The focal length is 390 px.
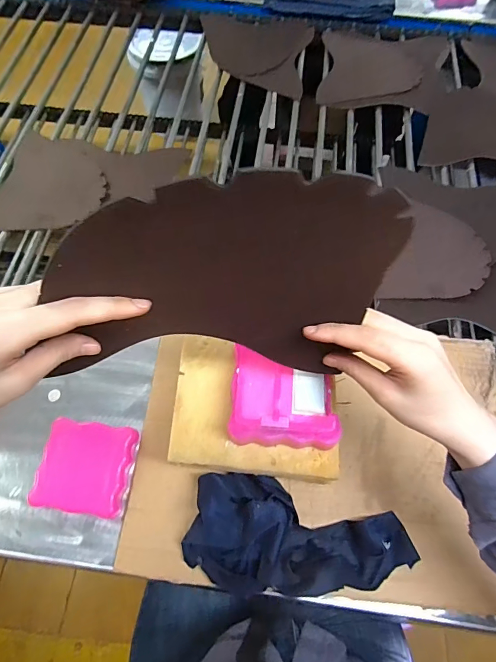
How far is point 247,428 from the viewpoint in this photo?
14.70 inches

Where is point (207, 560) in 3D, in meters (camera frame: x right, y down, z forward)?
(-0.045, 0.254, 0.434)

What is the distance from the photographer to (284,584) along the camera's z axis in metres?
0.422

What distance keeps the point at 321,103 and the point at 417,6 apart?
0.386 metres

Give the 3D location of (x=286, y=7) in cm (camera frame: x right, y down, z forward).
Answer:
(9.0, -75.1, 91.0)

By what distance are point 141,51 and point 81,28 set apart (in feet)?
0.553

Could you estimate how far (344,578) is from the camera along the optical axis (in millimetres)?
419

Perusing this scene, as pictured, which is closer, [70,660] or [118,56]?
[118,56]

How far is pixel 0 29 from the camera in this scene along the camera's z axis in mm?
894

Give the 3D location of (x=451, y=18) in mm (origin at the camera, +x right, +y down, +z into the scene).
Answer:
(466, -715, 895)

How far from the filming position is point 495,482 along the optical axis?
288 millimetres

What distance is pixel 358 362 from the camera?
1.008 feet

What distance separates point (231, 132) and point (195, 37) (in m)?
0.311

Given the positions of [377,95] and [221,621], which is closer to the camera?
[221,621]

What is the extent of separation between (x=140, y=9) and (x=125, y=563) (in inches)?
43.87

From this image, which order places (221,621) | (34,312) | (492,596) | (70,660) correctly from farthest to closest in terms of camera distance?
(70,660)
(221,621)
(492,596)
(34,312)

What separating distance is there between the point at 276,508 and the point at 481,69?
96.9 cm

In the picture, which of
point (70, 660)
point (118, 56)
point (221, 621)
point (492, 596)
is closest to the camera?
point (492, 596)

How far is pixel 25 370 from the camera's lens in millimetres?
241

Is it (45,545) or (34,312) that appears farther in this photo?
(45,545)

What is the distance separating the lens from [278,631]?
44.6 centimetres

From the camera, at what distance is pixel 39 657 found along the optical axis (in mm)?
972

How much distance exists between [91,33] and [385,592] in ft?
3.915
